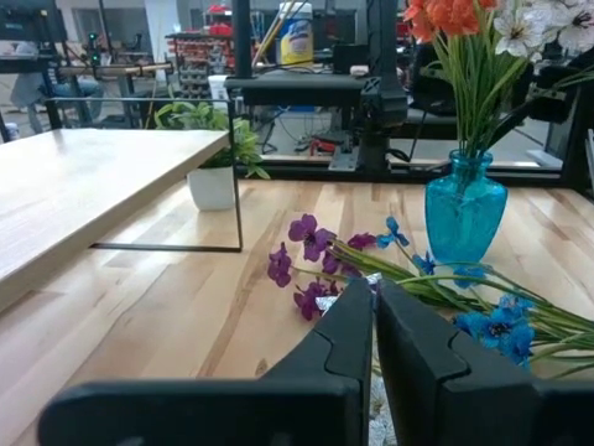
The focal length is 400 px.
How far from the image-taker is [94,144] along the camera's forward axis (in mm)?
445

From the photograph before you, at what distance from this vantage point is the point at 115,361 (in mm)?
372

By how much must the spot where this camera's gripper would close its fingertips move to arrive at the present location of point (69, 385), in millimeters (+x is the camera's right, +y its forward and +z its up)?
(-208, 240, -114)

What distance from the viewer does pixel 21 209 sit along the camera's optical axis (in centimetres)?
26.8

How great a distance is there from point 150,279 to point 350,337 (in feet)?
1.540

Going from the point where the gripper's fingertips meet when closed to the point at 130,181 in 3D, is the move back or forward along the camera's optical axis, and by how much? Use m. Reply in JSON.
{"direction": "forward", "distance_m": 0.216}

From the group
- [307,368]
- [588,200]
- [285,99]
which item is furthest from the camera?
[285,99]

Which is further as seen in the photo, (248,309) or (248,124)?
(248,124)

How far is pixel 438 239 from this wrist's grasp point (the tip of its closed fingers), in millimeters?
392

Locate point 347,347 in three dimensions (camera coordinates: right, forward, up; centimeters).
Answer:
(0.9, 6.7, -2.1)

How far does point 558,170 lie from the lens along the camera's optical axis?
0.753 m

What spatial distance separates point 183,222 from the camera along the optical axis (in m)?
0.655

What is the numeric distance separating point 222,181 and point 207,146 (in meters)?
0.277

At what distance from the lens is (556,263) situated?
48.5 centimetres

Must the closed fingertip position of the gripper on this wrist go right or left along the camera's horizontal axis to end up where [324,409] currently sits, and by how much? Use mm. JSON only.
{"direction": "left", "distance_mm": 19}

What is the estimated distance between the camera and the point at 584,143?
2.245 feet

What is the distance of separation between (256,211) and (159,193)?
35.9cm

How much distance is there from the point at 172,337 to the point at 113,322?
0.240 feet

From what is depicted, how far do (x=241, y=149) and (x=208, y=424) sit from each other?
0.670m

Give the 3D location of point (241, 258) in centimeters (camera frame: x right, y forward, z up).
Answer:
(-7.0, 53.4, -4.6)

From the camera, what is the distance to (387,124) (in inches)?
26.70

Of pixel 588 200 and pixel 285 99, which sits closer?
pixel 588 200

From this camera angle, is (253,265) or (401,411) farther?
(253,265)

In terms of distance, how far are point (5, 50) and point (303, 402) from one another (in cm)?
422.7

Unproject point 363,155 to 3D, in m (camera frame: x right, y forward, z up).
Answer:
(0.131, 0.780, 0.132)

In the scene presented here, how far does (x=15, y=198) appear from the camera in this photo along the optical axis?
0.943 feet

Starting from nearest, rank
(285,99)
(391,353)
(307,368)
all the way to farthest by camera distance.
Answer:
(307,368) < (391,353) < (285,99)
